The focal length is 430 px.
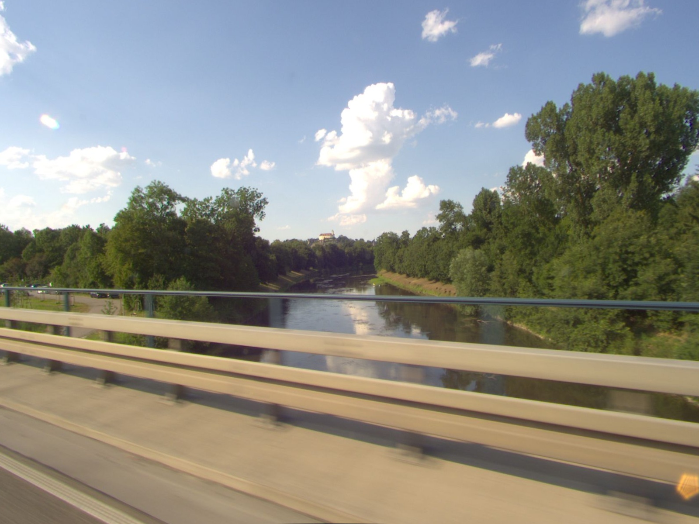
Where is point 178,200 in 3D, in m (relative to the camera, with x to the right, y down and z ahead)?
(-29.73, -10.21, 73.30)

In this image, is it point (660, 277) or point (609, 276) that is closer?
point (660, 277)

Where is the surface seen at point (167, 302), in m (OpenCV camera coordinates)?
(-22.22, 4.70, 50.98)

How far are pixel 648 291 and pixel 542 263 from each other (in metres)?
24.9

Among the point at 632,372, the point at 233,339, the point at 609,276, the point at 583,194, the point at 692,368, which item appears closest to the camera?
the point at 233,339

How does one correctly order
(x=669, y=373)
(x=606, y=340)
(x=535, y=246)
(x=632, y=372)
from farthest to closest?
(x=535, y=246) > (x=606, y=340) > (x=632, y=372) > (x=669, y=373)

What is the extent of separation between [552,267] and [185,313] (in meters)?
48.3

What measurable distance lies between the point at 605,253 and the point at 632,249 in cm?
268

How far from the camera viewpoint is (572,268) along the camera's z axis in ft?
191

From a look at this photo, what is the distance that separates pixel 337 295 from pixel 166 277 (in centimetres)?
6796

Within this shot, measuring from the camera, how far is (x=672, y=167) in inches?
2536

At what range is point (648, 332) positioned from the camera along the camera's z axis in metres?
45.6

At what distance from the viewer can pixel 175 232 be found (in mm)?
72188

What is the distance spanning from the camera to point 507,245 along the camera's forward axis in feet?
253

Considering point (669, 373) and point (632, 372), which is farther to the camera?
point (632, 372)

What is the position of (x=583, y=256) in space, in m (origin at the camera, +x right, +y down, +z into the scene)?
(30.71, -0.57, 58.07)

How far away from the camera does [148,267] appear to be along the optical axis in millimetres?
67970

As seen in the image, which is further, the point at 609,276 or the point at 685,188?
the point at 685,188

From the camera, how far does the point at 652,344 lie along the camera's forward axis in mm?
38037

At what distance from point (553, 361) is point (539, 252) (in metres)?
29.9

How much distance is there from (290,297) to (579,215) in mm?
74127

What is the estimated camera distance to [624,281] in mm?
48287

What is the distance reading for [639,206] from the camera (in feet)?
207
